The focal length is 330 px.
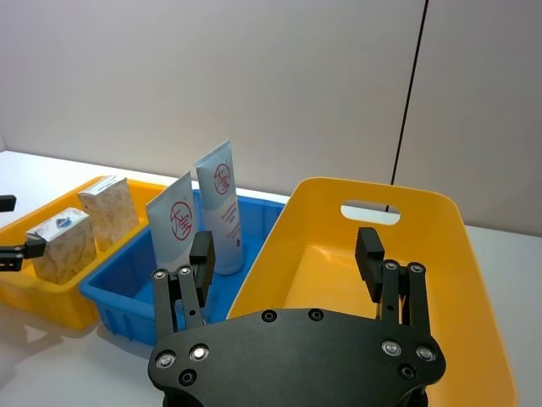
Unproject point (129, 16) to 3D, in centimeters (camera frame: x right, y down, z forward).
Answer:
(-26.1, -33.8, 60.0)

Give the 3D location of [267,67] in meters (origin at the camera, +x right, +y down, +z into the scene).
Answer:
(-0.009, -0.230, 0.566)

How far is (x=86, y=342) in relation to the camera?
375 millimetres

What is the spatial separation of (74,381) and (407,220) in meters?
0.428

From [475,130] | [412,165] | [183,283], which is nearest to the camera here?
[183,283]

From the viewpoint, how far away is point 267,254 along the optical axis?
1.063ft

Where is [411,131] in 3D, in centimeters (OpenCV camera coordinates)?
(23.0, -11.8, 55.0)

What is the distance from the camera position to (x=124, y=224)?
0.500m

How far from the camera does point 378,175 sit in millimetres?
606

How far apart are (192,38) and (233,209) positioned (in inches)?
13.59

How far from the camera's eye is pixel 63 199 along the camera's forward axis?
512 millimetres

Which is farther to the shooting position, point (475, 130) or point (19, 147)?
point (19, 147)

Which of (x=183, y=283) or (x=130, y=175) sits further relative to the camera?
(x=130, y=175)

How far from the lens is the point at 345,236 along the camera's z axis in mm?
492

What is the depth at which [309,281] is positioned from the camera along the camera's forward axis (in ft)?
1.494

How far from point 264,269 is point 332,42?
383mm

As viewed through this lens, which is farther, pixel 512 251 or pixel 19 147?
pixel 19 147

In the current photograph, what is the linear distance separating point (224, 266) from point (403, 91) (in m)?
0.383

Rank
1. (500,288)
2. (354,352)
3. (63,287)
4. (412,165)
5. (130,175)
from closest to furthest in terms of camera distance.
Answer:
1. (354,352)
2. (63,287)
3. (500,288)
4. (412,165)
5. (130,175)

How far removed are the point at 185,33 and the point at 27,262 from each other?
445mm

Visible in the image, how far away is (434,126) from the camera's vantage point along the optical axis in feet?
1.756

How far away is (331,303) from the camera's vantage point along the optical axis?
1.394 ft

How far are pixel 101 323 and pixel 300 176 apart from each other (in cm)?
41.5
